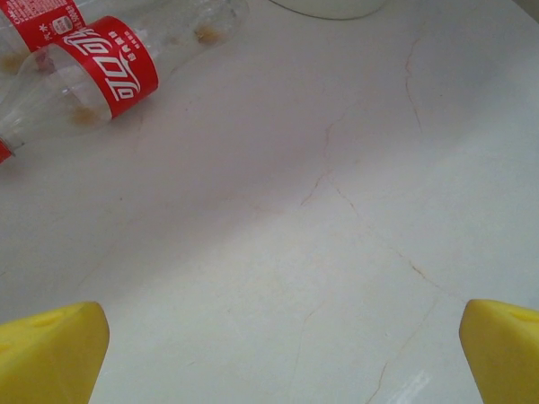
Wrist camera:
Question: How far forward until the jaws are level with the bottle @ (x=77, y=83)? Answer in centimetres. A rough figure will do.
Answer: around 17 cm

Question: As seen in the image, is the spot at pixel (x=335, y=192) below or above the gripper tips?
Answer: above

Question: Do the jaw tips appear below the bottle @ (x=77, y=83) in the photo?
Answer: yes

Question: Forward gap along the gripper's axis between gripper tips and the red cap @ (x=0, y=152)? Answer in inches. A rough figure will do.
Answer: around 5 in

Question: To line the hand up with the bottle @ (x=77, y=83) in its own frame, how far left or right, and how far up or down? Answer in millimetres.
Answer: left by 133 mm, up by 35 mm

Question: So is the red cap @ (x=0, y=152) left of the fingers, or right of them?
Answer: left

